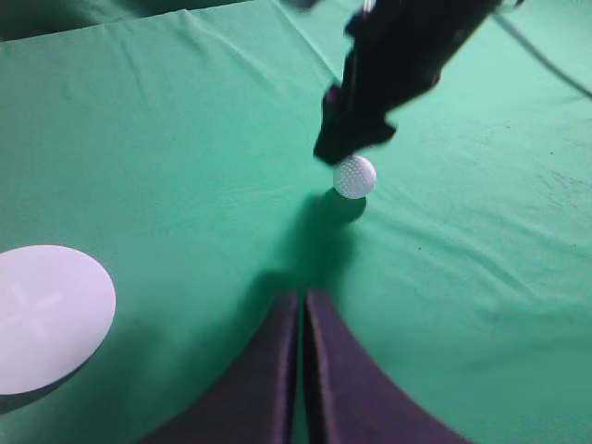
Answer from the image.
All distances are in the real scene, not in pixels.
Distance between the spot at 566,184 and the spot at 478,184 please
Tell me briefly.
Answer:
8.7 cm
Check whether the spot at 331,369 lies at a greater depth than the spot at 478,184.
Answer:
No.
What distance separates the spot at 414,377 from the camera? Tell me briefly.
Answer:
Close to 32.4 cm.
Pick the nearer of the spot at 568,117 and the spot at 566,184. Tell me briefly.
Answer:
The spot at 566,184 sits closer.
